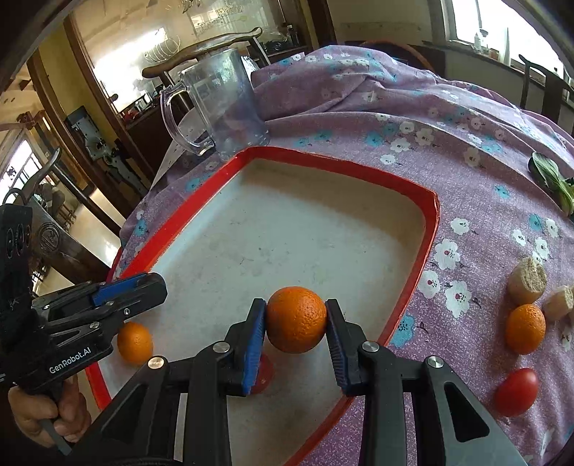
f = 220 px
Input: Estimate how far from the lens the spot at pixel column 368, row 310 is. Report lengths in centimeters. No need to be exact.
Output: 13 cm
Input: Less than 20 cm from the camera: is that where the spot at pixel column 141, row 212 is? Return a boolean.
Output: False
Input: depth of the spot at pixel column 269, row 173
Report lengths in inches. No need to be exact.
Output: 9 in
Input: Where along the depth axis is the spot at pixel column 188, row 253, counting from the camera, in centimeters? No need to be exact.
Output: 20 cm
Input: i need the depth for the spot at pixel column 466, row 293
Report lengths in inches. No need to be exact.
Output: 4 in
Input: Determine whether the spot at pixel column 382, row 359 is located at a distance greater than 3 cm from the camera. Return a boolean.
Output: True
